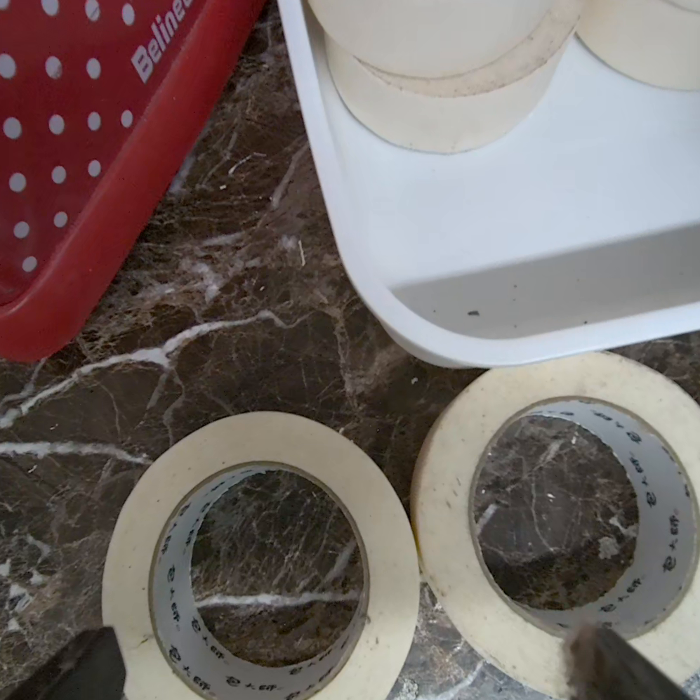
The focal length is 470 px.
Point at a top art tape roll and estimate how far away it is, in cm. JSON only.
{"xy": [427, 20], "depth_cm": 17.2}
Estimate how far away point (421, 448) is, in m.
0.19
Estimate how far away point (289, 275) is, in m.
0.23
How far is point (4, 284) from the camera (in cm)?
18.1
